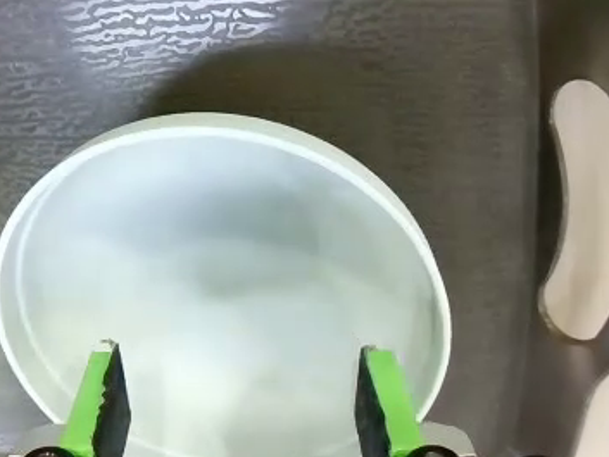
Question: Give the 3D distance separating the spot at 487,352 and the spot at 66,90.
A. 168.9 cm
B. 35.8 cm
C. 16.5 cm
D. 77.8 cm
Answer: C. 16.5 cm

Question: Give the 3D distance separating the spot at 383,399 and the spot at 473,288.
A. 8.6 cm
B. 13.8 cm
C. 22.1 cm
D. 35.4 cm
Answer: A. 8.6 cm

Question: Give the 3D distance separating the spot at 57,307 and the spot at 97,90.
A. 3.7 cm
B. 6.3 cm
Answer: B. 6.3 cm

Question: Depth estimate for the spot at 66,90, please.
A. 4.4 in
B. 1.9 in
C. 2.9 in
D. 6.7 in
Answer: D. 6.7 in

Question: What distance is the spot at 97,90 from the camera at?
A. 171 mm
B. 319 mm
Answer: A. 171 mm

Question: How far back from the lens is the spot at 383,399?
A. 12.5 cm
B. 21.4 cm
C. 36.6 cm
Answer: A. 12.5 cm

